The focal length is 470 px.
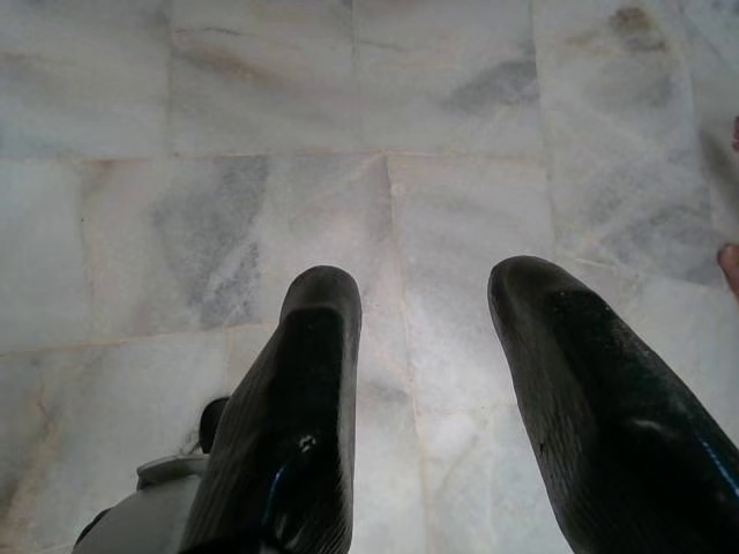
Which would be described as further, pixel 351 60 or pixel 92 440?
pixel 351 60

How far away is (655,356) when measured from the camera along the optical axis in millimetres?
63

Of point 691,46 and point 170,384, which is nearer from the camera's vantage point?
point 170,384

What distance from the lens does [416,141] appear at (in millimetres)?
729

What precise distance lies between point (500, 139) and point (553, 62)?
20.3 centimetres

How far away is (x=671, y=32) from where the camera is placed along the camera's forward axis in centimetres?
88.0

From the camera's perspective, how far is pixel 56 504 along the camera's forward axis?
56.1 centimetres

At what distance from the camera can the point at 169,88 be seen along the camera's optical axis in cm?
67.0

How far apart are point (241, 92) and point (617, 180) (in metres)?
0.651

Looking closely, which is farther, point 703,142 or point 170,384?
point 703,142

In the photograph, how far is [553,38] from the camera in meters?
0.832

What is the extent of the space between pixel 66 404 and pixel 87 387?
31 mm

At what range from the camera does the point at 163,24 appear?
684 mm

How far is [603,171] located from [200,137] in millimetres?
673

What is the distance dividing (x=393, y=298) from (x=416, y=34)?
0.455 meters

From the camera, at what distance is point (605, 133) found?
818 millimetres

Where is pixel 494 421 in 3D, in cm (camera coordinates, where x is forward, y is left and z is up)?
(67.8, -18.7, -22.2)

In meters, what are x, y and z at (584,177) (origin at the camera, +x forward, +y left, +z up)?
(0.788, -0.374, 0.166)

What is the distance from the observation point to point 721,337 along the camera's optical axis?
2.616ft

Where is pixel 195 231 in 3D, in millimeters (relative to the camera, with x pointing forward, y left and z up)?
(645, 245, 58)

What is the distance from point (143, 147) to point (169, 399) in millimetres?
356
